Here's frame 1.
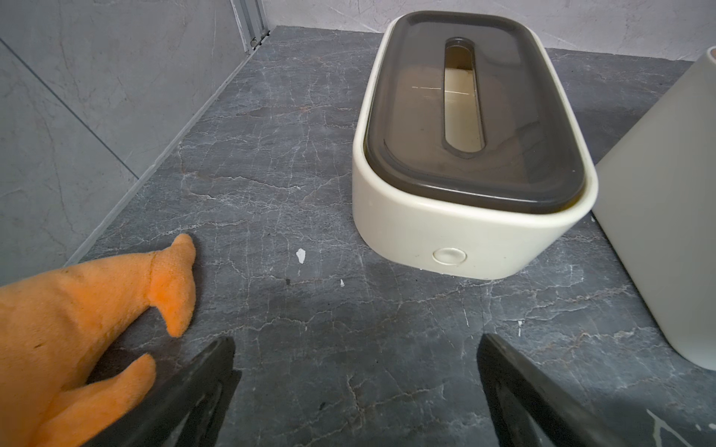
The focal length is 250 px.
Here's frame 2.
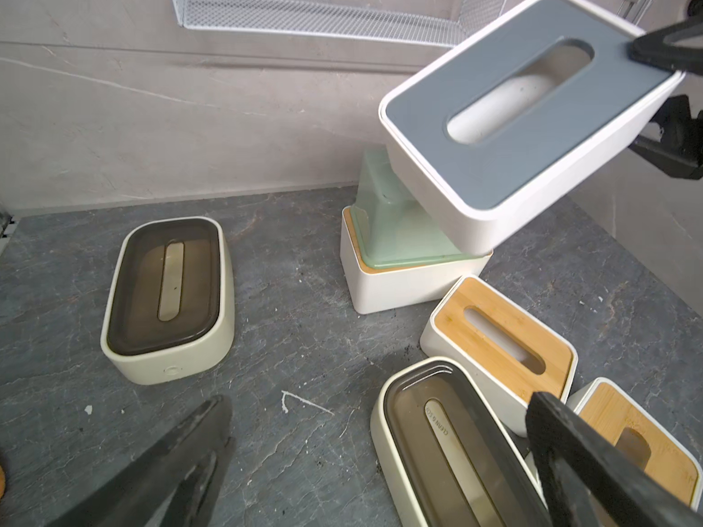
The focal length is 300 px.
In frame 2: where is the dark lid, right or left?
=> Left.
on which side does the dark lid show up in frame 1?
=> Right.
